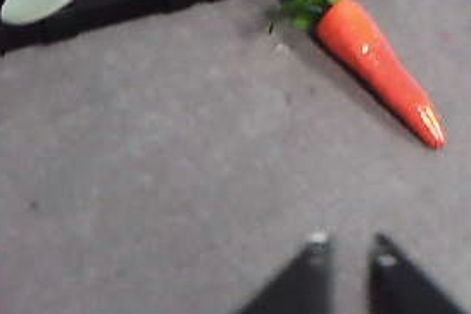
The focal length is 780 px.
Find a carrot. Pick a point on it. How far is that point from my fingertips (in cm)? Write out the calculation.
Where the fingertips would meet: pixel (350, 261), depth ≈ 13.3 cm
Carrot: pixel (347, 31), depth ≈ 59.3 cm
Ahead = object depth - fingertip depth = 59.3 - 13.3 = 46.0 cm
Right of the fingertips ≈ -0.3 cm
Down from the fingertips ≈ -8.1 cm
Total distance = √(ahead² + right² + down²) = √(46.0² + (-0.3)² + (-8.1)²) = 46.7 cm
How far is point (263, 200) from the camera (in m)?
0.496
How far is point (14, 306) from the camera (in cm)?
40.1
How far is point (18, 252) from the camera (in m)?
0.421
